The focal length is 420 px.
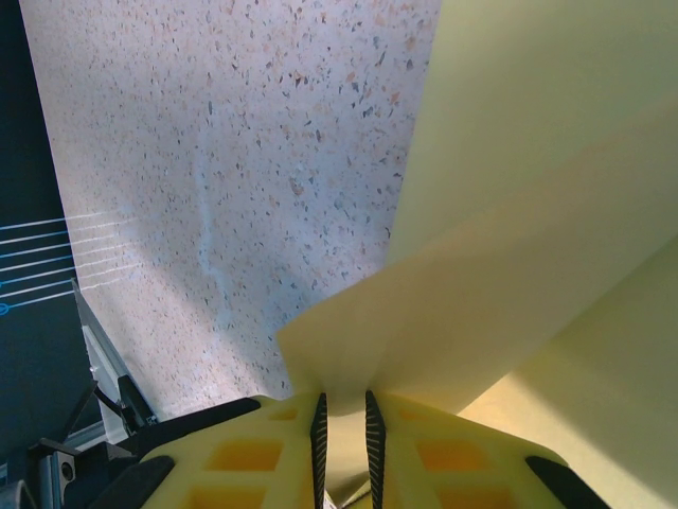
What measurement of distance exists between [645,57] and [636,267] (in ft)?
0.114

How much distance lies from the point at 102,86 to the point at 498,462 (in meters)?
0.324

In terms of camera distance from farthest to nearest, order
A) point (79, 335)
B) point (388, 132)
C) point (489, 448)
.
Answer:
point (79, 335) > point (388, 132) > point (489, 448)

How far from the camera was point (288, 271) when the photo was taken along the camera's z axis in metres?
0.162

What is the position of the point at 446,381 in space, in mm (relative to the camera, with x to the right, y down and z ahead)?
(25, 29, 97)

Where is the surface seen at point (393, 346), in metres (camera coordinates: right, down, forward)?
(0.012, 0.019, 0.091)

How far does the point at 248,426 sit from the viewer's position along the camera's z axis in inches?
2.85

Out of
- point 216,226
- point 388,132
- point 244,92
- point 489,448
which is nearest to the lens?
point 489,448

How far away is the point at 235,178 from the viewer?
175 mm

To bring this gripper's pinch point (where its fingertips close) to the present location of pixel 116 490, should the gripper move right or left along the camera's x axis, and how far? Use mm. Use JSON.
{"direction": "left", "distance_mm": 31}

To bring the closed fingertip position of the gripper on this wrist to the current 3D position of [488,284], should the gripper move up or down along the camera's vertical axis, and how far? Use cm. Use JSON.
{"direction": "up", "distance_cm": 2.9}

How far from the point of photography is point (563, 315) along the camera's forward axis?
8.4cm

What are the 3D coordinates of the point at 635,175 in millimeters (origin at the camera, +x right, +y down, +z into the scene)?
(50, -14, 69)

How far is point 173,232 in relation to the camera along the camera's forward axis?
0.801 ft

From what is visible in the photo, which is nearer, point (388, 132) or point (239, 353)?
point (388, 132)

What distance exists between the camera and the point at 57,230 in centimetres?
53.8

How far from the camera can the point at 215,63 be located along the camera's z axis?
165 millimetres

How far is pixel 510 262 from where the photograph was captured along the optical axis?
8.0cm

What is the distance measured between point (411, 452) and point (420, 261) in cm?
3.5

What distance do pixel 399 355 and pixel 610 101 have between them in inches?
2.46

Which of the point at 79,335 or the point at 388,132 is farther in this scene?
the point at 79,335

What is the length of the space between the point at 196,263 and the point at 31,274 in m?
0.457

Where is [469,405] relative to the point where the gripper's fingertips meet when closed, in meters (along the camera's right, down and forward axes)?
(0.034, 0.005, 0.019)

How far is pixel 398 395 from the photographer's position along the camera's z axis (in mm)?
98

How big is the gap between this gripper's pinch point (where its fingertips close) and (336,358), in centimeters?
1.2

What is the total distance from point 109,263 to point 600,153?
412 millimetres

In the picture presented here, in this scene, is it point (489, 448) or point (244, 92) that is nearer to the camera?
point (489, 448)
